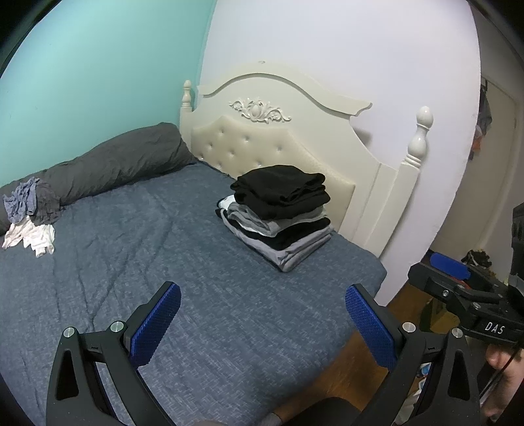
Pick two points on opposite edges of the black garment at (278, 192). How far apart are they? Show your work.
True size: about 25.2 cm
Opposite edges: (236, 200), (323, 184)
Apparent size = sqrt((323 - 236)^2 + (200 - 184)^2) = 88 px
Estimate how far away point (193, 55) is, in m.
1.003
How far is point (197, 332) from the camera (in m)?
0.398
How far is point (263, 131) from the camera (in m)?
0.835
